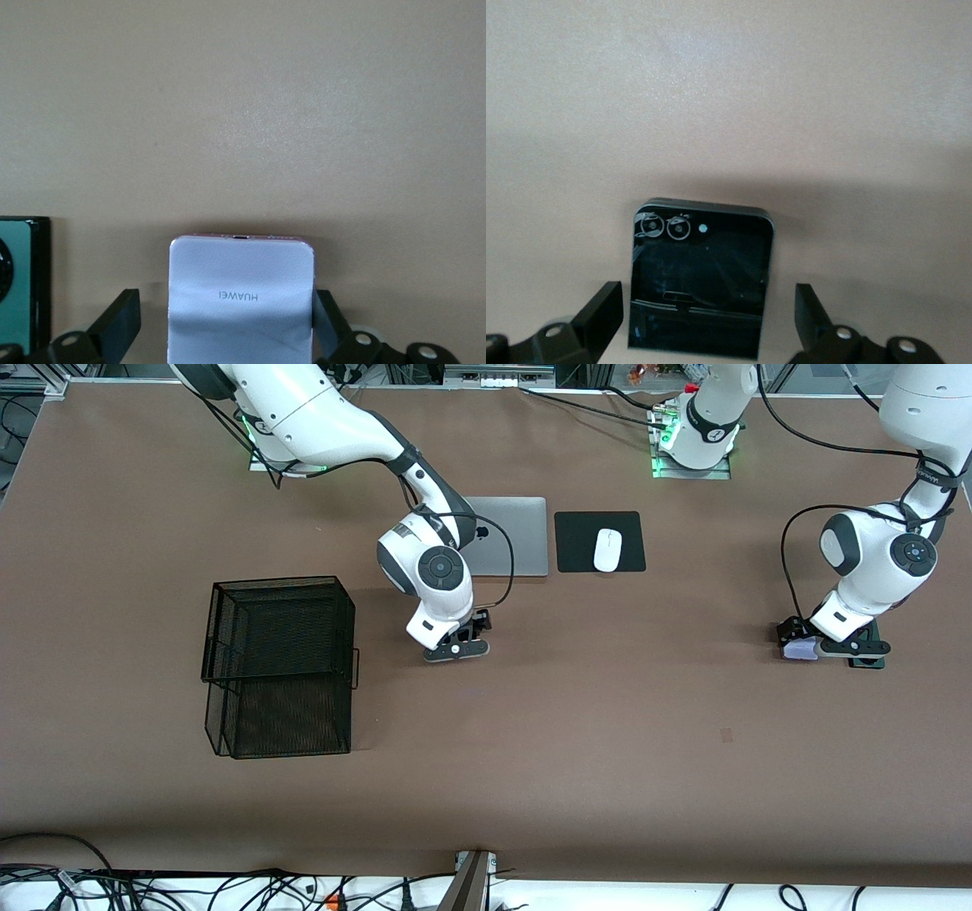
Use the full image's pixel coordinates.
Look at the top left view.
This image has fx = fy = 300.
> From the wrist camera, does the dark green phone at pixel (x=19, y=284) show up left or right of the gripper?
left
> Estimate the camera's range to the dark green phone at pixel (x=19, y=284). Measure in cm. Just the number.
16.2
